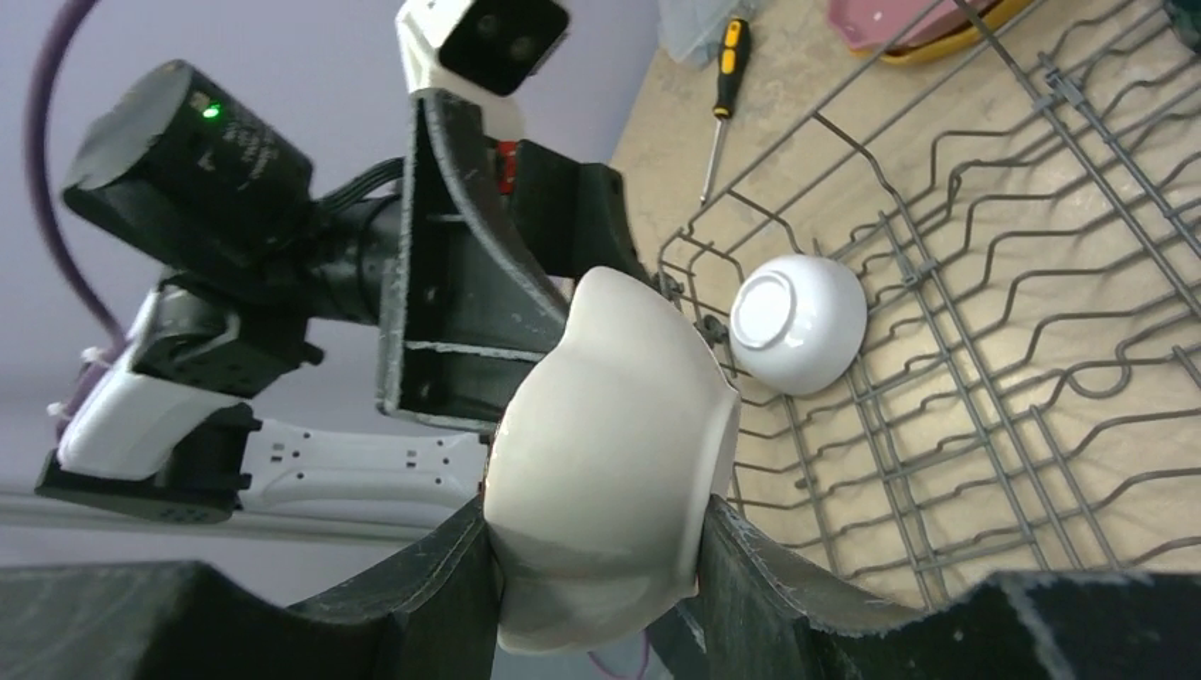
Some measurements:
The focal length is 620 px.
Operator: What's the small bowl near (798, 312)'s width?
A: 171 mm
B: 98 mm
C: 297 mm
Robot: B: 98 mm
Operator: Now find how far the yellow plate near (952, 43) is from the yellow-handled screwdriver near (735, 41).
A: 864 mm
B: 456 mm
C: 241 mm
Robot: C: 241 mm
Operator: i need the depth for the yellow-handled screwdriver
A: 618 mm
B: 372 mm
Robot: A: 618 mm
